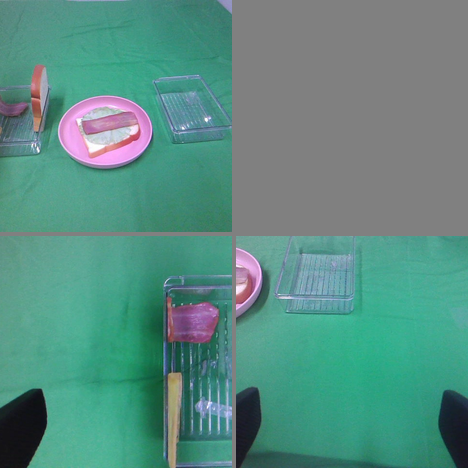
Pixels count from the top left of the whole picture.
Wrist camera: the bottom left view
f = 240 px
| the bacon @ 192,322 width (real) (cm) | 4.8 |
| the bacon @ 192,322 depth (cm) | 29.6 |
